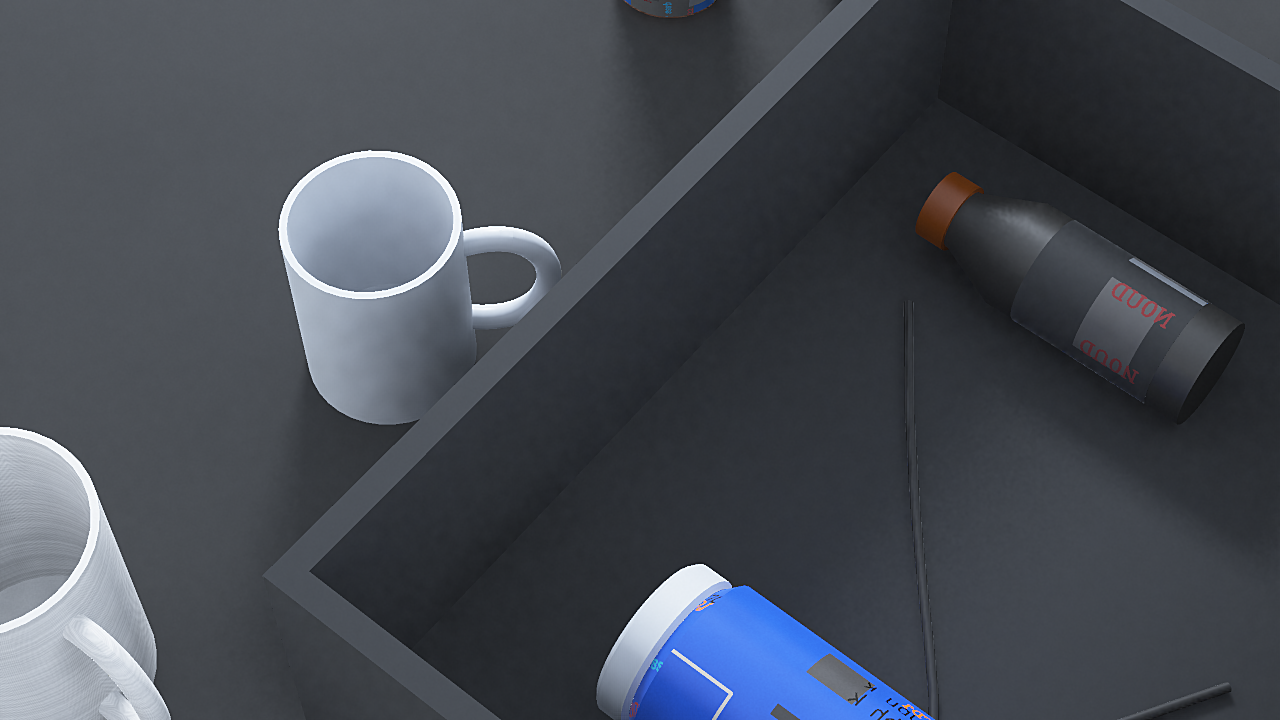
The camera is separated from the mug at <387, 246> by 97.8cm.
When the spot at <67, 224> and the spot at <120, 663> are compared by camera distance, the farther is the spot at <67, 224>.
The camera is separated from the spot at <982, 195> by 97.8cm.
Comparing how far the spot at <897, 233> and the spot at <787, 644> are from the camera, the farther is the spot at <897, 233>.
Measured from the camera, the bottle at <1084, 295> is 94.2cm away.
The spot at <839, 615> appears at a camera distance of 91.6cm.
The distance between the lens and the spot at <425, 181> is 93.0cm.
